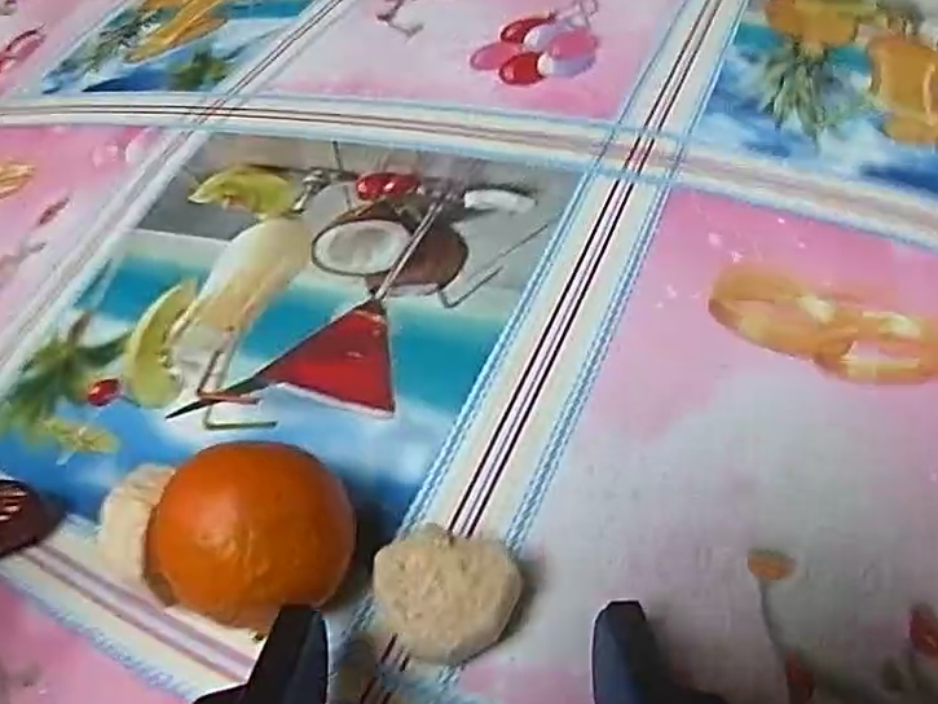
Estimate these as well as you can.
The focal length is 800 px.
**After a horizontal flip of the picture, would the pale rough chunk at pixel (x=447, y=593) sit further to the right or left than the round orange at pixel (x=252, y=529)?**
left

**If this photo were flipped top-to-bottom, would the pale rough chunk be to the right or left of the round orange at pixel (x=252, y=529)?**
right

